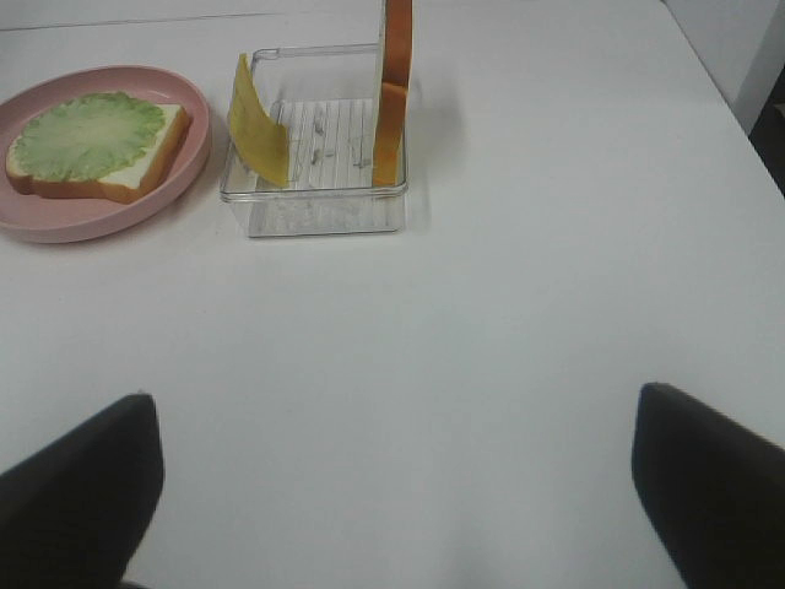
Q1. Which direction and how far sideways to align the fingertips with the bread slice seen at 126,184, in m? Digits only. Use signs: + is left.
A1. 0.197

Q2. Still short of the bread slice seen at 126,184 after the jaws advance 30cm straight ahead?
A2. yep

